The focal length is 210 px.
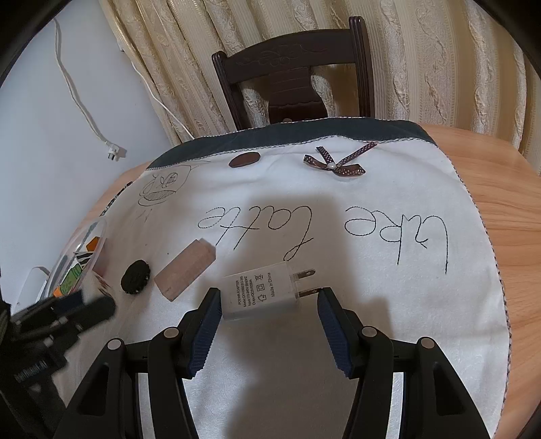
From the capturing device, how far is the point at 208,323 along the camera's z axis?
9.0 cm

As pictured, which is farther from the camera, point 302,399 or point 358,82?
point 358,82

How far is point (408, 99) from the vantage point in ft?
1.059

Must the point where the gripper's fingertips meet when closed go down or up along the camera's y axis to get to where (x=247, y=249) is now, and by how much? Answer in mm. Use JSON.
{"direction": "up", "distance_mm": 26}

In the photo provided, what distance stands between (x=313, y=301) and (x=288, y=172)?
15.9cm

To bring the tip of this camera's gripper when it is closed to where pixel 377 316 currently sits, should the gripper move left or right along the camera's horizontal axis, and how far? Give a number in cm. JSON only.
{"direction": "right", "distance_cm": 6.5}

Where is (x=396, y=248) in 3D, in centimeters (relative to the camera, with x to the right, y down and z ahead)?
(9.4, 0.8, 13.8)

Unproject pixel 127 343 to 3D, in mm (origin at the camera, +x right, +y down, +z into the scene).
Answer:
(-138, 101, 144)

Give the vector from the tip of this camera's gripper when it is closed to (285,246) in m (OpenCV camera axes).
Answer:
(0.010, -0.029, 0.041)

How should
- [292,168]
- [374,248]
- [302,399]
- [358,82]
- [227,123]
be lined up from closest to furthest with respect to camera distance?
[302,399] < [374,248] < [292,168] < [358,82] < [227,123]

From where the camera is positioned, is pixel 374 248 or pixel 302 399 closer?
pixel 302 399

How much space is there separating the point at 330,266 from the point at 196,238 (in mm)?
140

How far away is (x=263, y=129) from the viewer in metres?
0.352

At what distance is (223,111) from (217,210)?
48.5 centimetres

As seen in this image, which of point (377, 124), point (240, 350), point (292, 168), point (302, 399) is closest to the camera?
point (302, 399)

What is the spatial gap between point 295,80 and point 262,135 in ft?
0.665

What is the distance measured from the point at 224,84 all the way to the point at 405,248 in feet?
1.923

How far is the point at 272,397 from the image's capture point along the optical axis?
3.85 inches

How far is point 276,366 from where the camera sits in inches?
4.37

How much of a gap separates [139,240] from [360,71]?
1.594 ft

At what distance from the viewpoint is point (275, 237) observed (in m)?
0.180

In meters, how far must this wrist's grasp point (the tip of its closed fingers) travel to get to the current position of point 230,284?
0.029

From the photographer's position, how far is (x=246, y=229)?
0.648 feet

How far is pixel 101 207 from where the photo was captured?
0.439 metres

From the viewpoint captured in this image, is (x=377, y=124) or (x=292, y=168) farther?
(x=377, y=124)

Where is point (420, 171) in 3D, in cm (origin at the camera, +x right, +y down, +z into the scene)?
(16.4, -7.3, 18.0)

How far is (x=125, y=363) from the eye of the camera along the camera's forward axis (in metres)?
0.055
